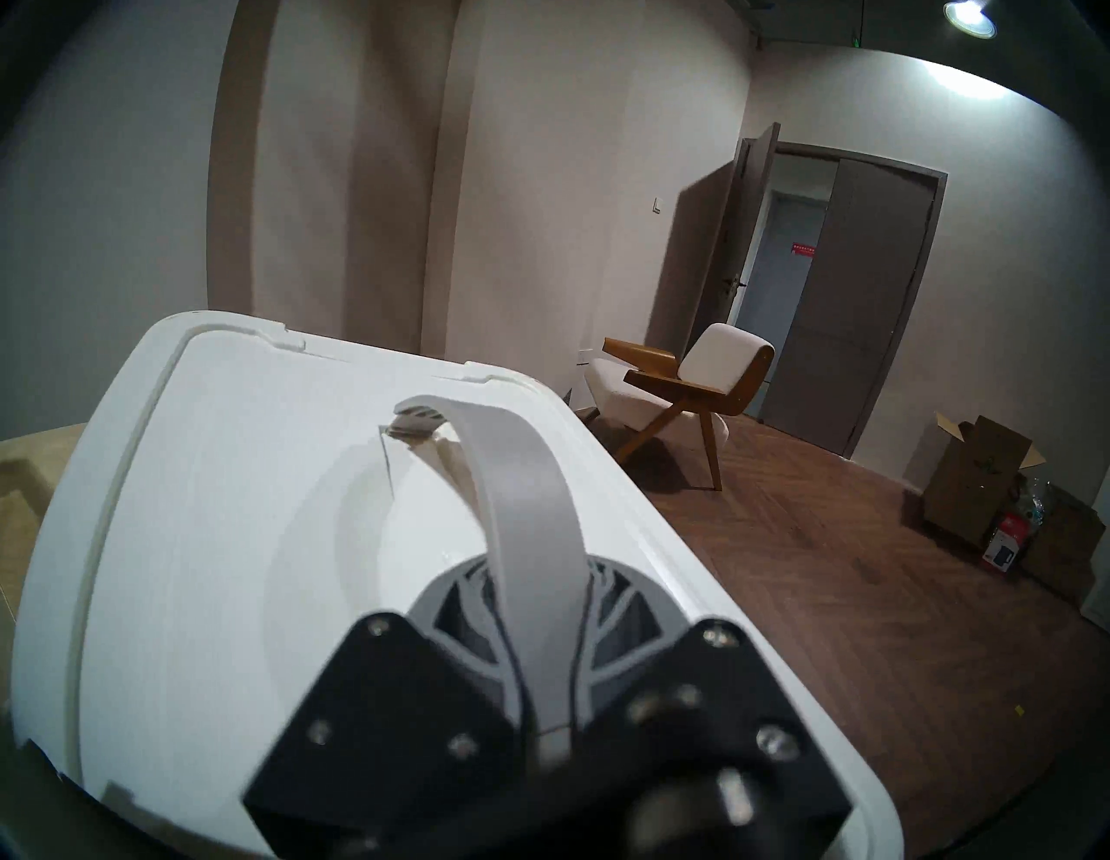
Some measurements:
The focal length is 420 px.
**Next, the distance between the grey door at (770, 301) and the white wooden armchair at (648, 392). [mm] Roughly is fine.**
3689 millimeters

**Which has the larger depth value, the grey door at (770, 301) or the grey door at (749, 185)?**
The grey door at (770, 301)

